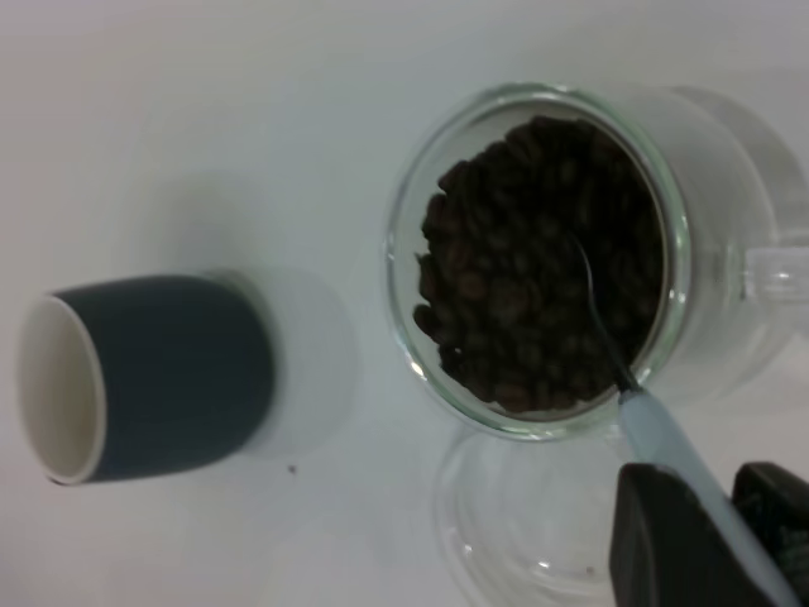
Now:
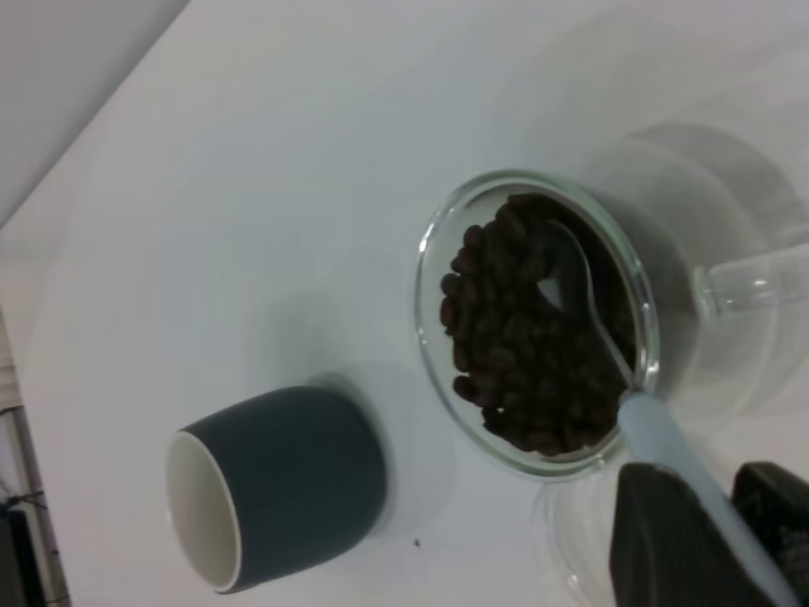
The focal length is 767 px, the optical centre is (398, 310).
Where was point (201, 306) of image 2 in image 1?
[89, 163]
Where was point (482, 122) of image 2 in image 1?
[484, 32]
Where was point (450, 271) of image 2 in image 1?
[441, 185]
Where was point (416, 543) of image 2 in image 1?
[291, 470]
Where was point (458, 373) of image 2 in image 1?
[420, 301]
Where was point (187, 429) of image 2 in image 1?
[58, 294]
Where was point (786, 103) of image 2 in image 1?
out of view
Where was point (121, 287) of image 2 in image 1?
out of view
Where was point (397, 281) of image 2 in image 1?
[338, 187]
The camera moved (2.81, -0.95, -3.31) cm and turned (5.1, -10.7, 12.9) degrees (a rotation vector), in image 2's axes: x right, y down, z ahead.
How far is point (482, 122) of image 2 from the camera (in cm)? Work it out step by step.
Same point in image 1: (484, 32)
Lens distortion: small
With the camera's turn undone = (484, 32) rotated by (-5.1, 10.7, -12.9) degrees = (570, 71)
Disparity in x = 570 - 482 = 88 px
Pixels from centre = 570 - 398 = 172 px
Depth = (focal length × move right - pixels from centre × move ahead) / disparity = (767 × 2.81 - 172 × (-3.31)) / 88 = (2155.27 - (-569.32)) / 88 = 2724.59 / 88 = 31.0 cm
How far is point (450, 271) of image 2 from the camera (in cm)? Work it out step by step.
Same point in image 1: (441, 185)
Lens distortion: small
With the camera's turn undone = (441, 185) rotated by (-5.1, 10.7, -12.9) degrees = (563, 229)
Disparity in x = 563 - 450 = 113 px
Pixels from centre = 563 - 398 = 165 px
Depth = (focal length × move right - pixels from centre × move ahead) / disparity = (767 × 2.81 - 165 × (-3.31)) / 113 = (2155.27 - (-546.15)) / 113 = 2701.42 / 113 = 23.9 cm
